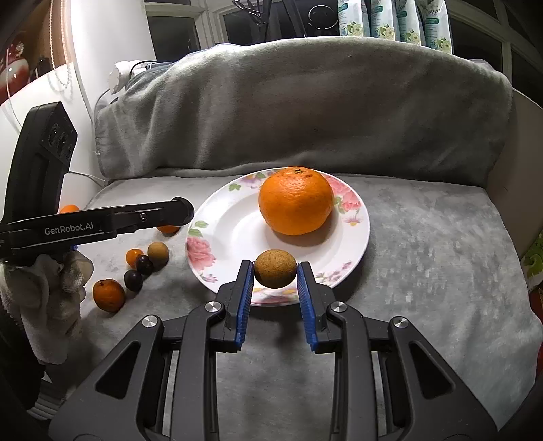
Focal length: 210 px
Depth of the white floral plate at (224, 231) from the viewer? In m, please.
0.225 m
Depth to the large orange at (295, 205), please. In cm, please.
17.7 cm
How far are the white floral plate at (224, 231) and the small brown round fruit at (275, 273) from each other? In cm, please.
12.3 cm
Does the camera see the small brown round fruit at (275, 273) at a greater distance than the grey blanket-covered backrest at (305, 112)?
no
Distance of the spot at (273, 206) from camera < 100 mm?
no
